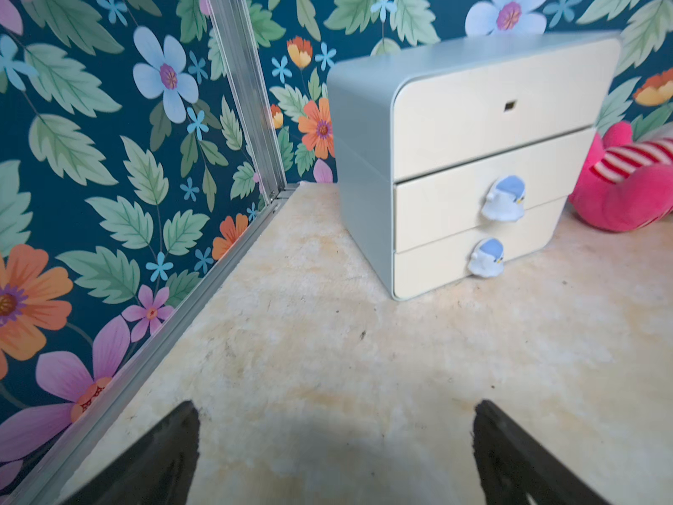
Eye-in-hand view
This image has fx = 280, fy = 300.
> What distance along the pointing axis separates the jaws from the pink striped plush located at 658,183 (cm)? Leave out the unit.
17
> What up/down adjustment of the end effector, in its own frame, centers it on the pink striped plush located at 658,183 (cm)?
up 3
> Identify whether the pink striped plush located at 658,183 is left or right of the gripper in the image.
right
